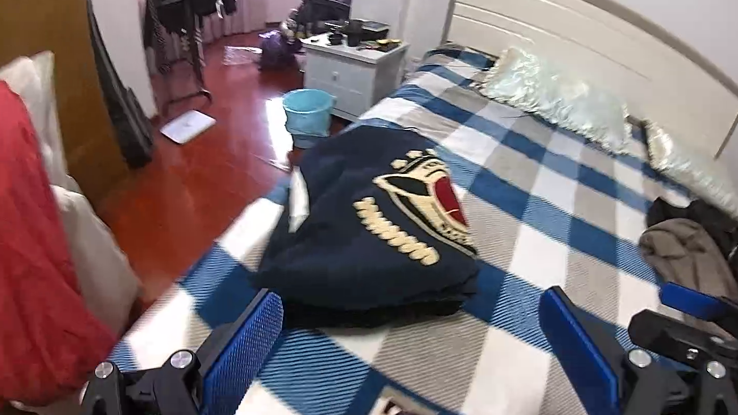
Determine the physical width of the folded navy garment at x=359, y=246. In inches, please.
11.8 inches or so.
Give a pixel on the blue bucket, and its distance along the optical axis in inches.
x=307, y=116, 56.6 inches
